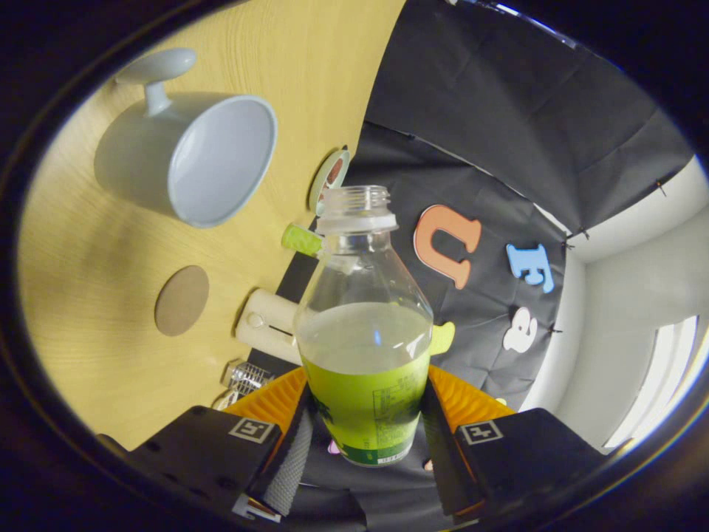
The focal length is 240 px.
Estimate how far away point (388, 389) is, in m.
0.093
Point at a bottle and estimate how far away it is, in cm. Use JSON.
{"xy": [364, 311], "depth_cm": 9.4}
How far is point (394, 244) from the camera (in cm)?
81.3
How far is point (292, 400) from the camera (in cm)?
9.9
